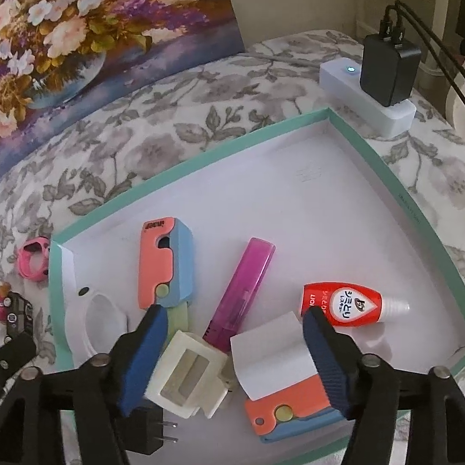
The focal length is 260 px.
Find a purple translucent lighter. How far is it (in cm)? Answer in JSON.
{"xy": [240, 292], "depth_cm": 17.0}
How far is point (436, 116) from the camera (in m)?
0.21
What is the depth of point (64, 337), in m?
0.17
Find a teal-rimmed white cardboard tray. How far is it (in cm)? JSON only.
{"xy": [64, 284], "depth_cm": 20.3}
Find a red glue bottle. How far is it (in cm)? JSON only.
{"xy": [346, 303], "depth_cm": 14.2}
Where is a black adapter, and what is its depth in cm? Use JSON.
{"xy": [391, 61], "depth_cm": 14.7}
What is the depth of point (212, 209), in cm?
21.2
